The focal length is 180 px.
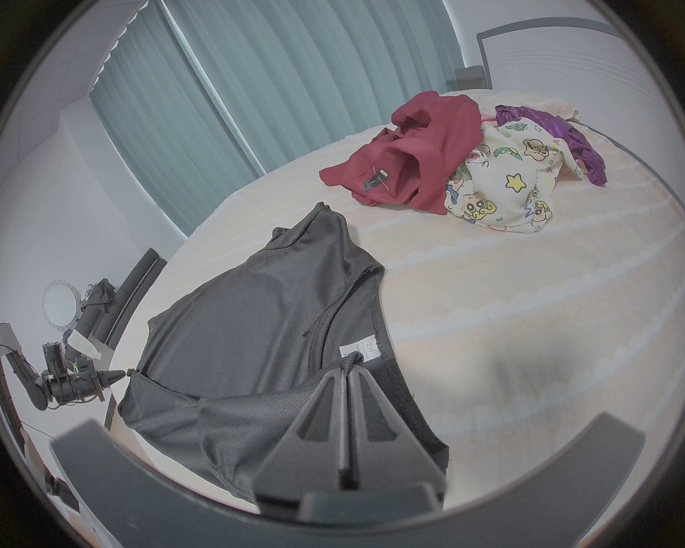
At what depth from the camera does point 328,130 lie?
1.200 meters

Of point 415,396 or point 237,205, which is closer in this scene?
point 415,396

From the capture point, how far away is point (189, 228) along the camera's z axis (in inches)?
79.39

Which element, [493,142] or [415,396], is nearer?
[415,396]

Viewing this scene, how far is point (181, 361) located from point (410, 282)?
1.181 feet

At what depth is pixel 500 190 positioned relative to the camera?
0.468ft

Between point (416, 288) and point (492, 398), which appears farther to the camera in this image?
point (416, 288)

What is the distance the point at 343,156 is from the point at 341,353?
68.7 cm

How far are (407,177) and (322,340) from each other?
0.220 meters

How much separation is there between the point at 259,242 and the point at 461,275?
37.9 centimetres

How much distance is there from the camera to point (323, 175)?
0.410 m

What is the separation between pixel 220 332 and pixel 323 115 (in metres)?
1.549

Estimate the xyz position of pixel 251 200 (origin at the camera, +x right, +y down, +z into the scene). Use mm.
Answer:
(-414, -337, 759)

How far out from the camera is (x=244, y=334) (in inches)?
8.34

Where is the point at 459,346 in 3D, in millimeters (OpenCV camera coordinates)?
(89, 55, 122)

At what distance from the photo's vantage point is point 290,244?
11.26 inches

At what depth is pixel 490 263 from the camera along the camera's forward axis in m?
0.150

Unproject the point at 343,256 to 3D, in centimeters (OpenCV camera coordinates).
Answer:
(0.2, -2.1, 22.3)

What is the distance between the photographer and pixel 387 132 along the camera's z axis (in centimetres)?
31.3

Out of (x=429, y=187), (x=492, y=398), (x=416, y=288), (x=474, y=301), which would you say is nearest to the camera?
(x=492, y=398)

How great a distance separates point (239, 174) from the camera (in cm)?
149.0

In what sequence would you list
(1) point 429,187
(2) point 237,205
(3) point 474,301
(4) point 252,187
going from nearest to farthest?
(3) point 474,301 < (1) point 429,187 < (2) point 237,205 < (4) point 252,187

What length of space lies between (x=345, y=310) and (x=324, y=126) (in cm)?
154.0
